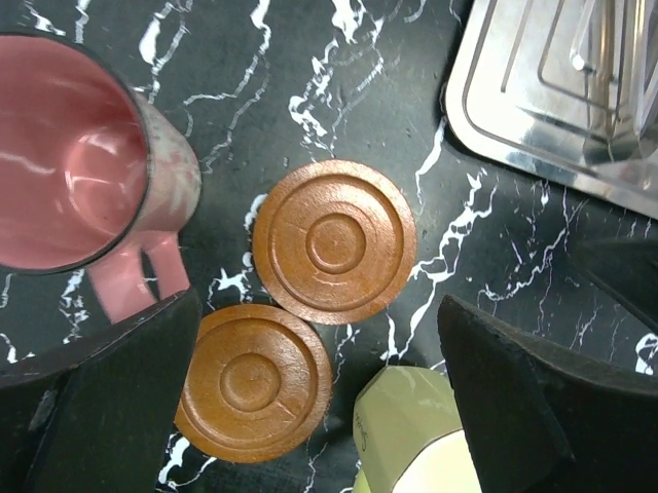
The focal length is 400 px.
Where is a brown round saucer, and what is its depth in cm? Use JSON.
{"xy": [257, 390], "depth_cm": 27.2}
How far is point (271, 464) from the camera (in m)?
0.284
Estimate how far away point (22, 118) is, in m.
0.179
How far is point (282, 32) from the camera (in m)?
0.261
